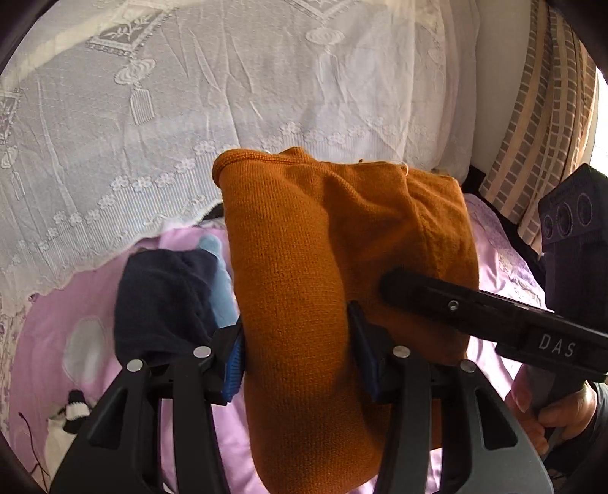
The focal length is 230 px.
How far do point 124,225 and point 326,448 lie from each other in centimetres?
59.4

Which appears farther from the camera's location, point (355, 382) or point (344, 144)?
point (344, 144)

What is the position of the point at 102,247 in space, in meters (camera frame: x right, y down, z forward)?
(-0.496, -0.005, 0.421)

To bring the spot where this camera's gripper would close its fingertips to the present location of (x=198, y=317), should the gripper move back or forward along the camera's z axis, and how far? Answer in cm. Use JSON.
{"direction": "forward", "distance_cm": 13.2}

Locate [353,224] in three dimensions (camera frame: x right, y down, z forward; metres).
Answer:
(0.028, -0.014, 0.124)

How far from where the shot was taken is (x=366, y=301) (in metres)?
0.114

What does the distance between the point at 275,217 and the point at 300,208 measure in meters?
0.016

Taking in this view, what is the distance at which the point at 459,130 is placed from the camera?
631 millimetres

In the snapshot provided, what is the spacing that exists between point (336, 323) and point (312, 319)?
11 mm

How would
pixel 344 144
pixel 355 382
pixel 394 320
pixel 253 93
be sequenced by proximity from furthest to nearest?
1. pixel 344 144
2. pixel 253 93
3. pixel 394 320
4. pixel 355 382

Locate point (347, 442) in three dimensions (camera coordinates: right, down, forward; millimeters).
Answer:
(19, 80, 71)

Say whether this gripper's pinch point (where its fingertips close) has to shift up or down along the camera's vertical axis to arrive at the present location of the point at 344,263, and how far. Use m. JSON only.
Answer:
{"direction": "up", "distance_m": 0.027}

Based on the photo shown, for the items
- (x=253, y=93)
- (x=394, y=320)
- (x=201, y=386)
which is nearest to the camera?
(x=201, y=386)

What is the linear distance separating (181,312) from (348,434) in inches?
10.00

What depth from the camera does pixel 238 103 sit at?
43.7 cm

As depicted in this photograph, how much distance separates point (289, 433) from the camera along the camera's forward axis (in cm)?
7.2

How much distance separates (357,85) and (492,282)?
0.627 metres

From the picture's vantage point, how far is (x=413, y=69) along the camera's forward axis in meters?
0.443

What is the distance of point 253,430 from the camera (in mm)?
80

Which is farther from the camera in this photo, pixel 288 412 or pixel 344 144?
pixel 344 144

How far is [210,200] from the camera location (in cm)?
54.2

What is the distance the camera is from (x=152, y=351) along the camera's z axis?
0.212 meters

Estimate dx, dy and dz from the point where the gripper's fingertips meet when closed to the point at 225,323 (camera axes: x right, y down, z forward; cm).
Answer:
(-11.3, 7.6, 19.2)

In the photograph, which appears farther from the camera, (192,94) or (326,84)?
(326,84)

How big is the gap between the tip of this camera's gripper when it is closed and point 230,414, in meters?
0.255

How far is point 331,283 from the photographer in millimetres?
106
